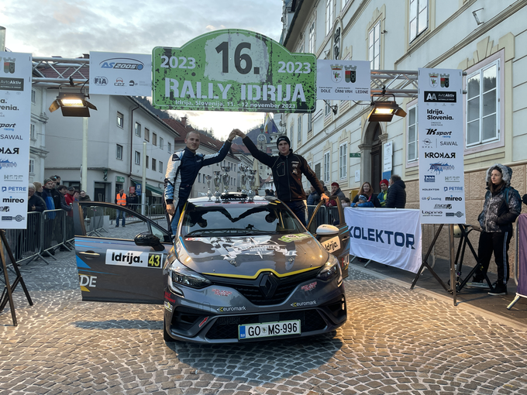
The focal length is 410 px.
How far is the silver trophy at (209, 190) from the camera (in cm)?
554.3
